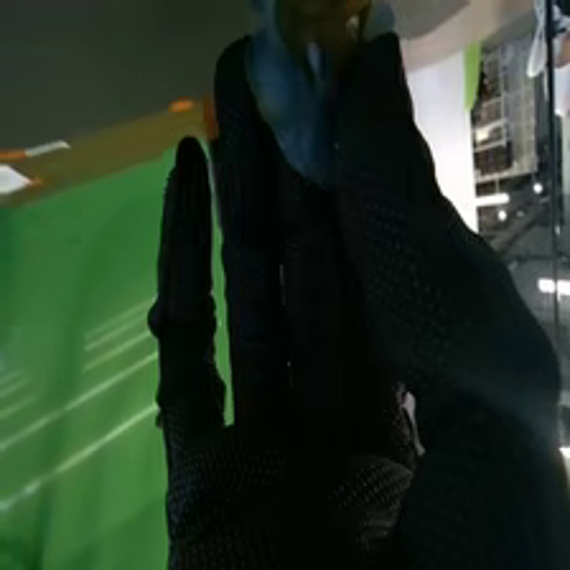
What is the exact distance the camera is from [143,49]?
0.171 metres

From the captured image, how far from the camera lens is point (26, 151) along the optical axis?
21.5 centimetres

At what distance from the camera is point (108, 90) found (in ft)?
0.628

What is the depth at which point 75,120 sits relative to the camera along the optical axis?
20.7 cm

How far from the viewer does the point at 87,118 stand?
213mm

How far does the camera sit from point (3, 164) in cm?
21.5
